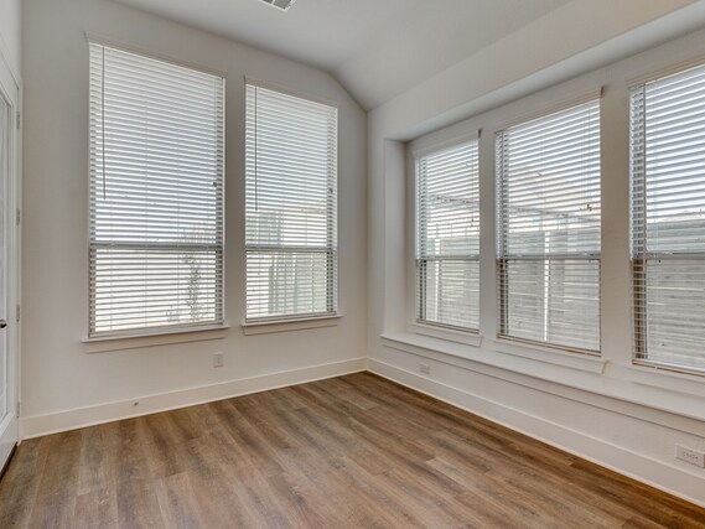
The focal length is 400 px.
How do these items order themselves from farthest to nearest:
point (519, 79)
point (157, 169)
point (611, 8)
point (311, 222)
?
point (311, 222), point (157, 169), point (519, 79), point (611, 8)

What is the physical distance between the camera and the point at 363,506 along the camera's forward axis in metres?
2.17

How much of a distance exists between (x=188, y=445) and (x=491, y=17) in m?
3.81

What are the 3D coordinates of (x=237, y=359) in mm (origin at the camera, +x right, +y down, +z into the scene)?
(-1106, 920, 3935)

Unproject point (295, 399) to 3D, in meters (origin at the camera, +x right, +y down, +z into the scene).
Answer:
(-0.53, 1.26, 3.79)

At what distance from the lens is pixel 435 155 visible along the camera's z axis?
166 inches

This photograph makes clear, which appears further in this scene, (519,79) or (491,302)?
(491,302)

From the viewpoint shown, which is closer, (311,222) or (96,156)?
(96,156)

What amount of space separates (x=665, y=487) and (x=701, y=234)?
4.82 ft

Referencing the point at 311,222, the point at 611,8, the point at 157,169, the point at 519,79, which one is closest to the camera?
the point at 611,8

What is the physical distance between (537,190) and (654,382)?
1577 millimetres

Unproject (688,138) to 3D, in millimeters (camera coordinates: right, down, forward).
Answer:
(2021, -760, 2360)

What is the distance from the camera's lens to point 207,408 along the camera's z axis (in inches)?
142

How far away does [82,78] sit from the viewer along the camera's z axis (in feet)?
10.6

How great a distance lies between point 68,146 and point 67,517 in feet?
8.35

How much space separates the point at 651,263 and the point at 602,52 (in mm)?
1402

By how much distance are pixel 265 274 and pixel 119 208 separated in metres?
1.38

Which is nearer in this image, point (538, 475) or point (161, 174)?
point (538, 475)

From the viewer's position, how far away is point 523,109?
3260 mm

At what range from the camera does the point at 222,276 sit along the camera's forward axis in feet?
12.6

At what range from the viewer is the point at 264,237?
4069mm

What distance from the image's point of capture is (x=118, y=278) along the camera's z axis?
11.1ft

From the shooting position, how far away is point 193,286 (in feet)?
12.1
